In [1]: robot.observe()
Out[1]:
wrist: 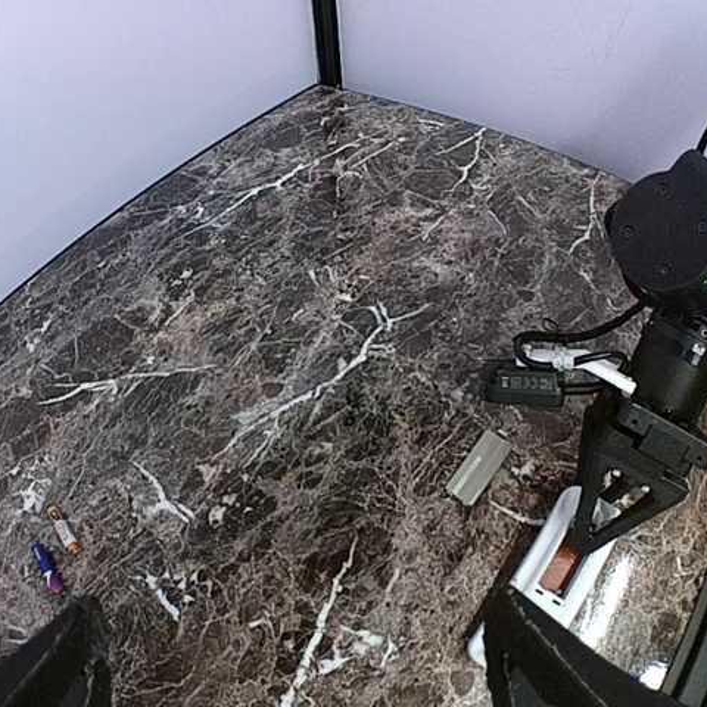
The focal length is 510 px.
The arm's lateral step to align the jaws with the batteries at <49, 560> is 0.178 metres to the left.
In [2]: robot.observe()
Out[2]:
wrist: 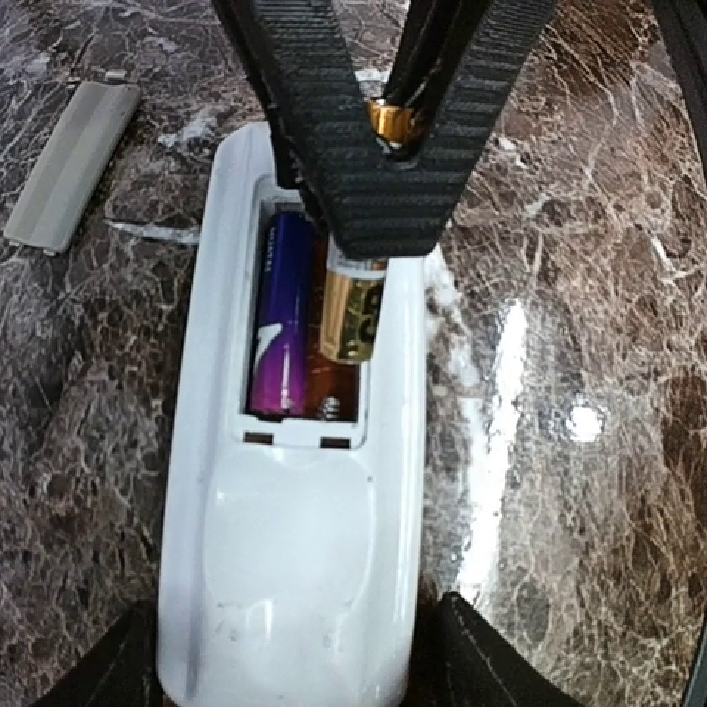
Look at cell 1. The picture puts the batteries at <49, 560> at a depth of 0.324 metres.
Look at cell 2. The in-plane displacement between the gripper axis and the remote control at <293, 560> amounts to 0.001 metres to the left and 0.022 metres up.
